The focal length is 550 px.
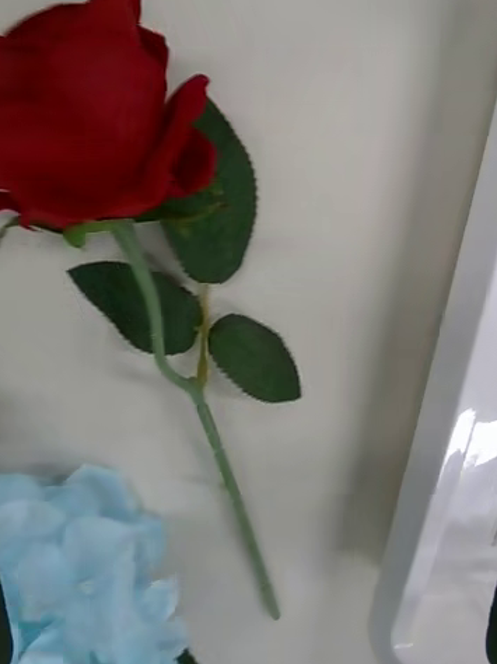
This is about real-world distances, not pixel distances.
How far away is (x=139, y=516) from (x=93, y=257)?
0.124 m

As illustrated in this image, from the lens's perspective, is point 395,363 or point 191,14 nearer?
point 191,14

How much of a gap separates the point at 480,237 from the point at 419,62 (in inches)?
2.88

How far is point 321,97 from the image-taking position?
0.212 m

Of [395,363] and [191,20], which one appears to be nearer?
[191,20]

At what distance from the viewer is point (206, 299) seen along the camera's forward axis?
0.768 ft

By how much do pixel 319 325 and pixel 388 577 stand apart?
0.136 m

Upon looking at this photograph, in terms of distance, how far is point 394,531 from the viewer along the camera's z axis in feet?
0.894

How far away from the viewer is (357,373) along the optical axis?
26.4 centimetres

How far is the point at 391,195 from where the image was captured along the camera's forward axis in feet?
0.764

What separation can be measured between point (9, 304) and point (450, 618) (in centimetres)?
28.0

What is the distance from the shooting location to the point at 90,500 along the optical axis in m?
0.239

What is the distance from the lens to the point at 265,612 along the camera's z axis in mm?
314

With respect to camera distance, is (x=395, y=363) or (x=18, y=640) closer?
(x=18, y=640)

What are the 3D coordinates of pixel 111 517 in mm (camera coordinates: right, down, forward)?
(-61, 82, 243)

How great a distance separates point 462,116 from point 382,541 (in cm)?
22.3

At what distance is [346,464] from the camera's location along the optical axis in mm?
284

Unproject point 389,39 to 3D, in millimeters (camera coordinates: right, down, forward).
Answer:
(54, -112, 209)

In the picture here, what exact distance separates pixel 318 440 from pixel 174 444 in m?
0.071

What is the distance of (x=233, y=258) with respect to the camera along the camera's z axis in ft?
0.748

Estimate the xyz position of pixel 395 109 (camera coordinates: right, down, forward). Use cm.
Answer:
(5.9, -8.9, 21.9)
